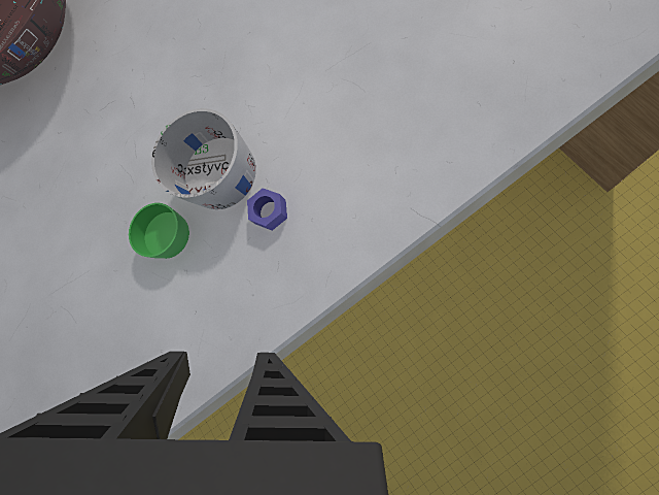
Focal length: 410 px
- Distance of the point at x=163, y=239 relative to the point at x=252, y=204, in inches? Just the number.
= 2.4
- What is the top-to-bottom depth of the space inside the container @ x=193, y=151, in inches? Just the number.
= 1.0
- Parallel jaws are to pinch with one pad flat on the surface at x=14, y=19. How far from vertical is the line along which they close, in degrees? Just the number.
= 0
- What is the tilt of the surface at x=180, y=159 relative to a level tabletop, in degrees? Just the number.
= 83
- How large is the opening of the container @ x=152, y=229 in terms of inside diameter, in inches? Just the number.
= 1.2
